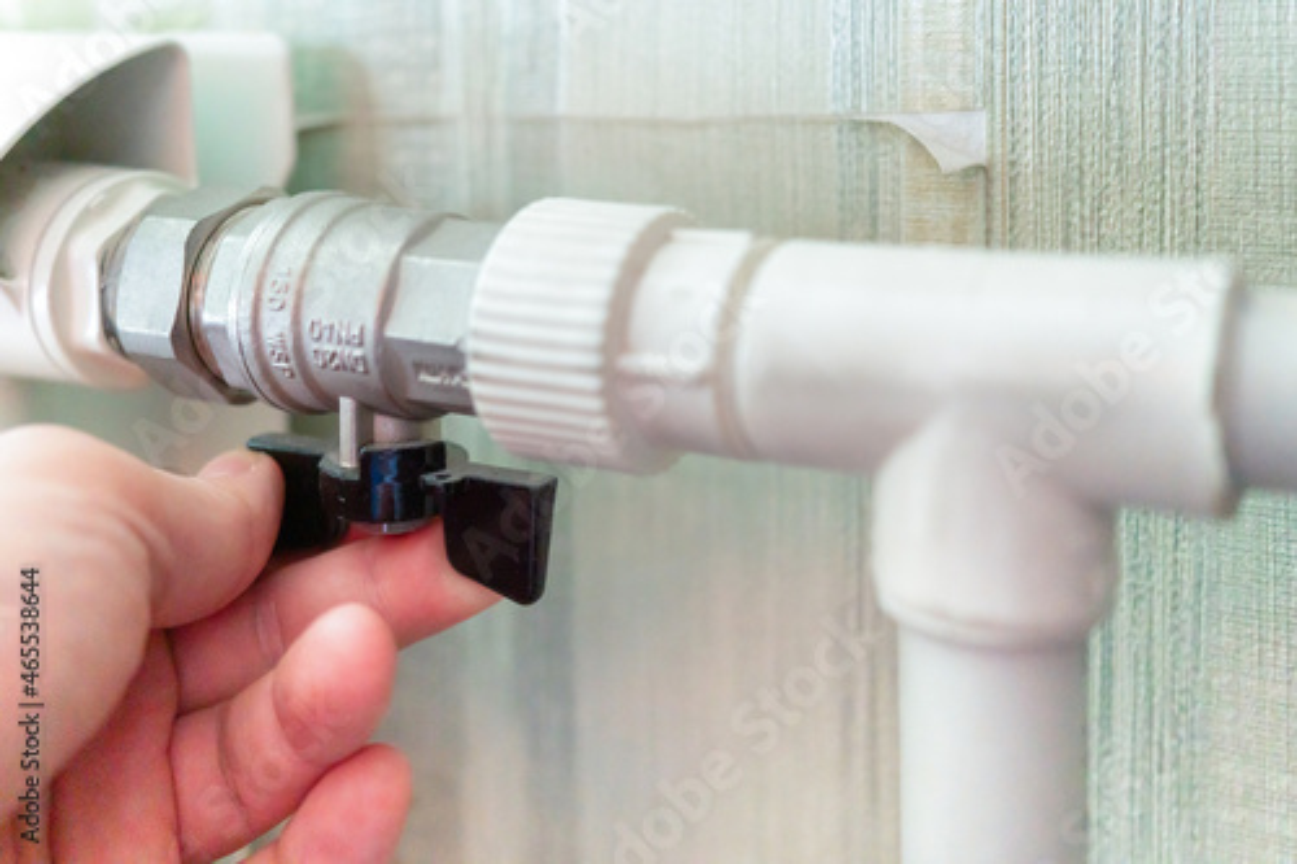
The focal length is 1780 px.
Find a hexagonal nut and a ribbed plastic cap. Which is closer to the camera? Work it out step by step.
Hexagonal nut: pixel (167, 286), depth ≈ 31.3 cm
Ribbed plastic cap: pixel (564, 330), depth ≈ 26.6 cm
Depths: 26.6 < 31.3
Closer: ribbed plastic cap
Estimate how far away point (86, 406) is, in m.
0.358
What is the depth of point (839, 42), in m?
0.325
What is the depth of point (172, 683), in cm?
33.8
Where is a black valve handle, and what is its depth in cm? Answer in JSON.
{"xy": [416, 499], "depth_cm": 31.4}
